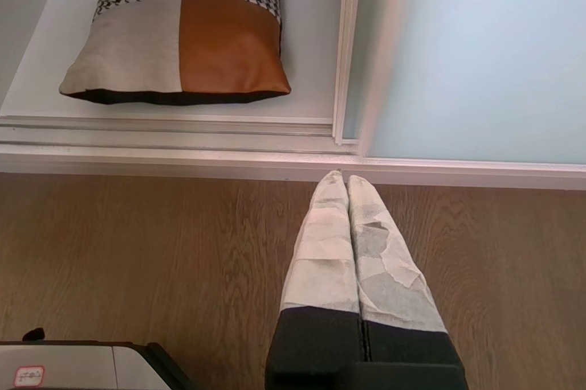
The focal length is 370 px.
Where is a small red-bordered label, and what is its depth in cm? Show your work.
Pixel: (31, 373)
Edge pixels: (14, 376), (43, 376)
Size in the image = 43 - 14 = 29 px
True size ≈ 3.4 cm
Depth = focal length · true size / size in the image = 370 · 3.4 / 29 = 43.4 cm
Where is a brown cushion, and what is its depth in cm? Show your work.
Pixel: (175, 52)
Edge pixels: (81, 52), (279, 52)
Size in the image = 279 - 81 = 198 px
True size ≈ 36.5 cm
Depth = focal length · true size / size in the image = 370 · 36.5 / 198 = 68.2 cm
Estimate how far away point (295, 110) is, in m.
0.77
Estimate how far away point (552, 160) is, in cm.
73.8
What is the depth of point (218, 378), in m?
0.66
